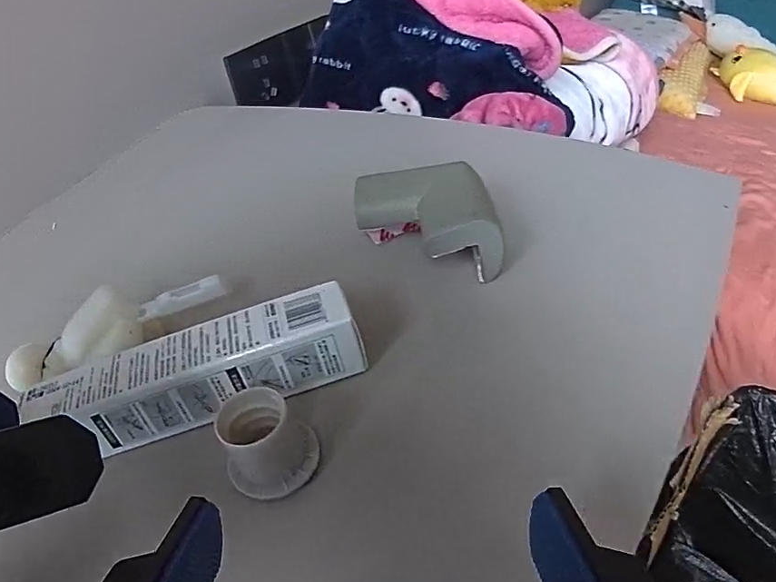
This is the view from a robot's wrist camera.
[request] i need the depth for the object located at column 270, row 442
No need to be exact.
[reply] I'd say 164 mm.
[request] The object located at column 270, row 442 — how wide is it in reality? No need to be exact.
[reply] About 30 mm, judging by the image.
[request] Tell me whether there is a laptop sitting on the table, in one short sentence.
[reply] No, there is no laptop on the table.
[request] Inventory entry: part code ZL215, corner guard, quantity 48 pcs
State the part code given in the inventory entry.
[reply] ZL215
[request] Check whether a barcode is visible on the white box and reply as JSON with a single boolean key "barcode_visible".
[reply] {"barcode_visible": true}
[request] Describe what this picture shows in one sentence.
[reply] A grey tabletop holds a printed white box, a beige flanged plastic piece, a grey-green L-shaped corner piece and some whitish items, with a bed, blankets and plush toys behind it.
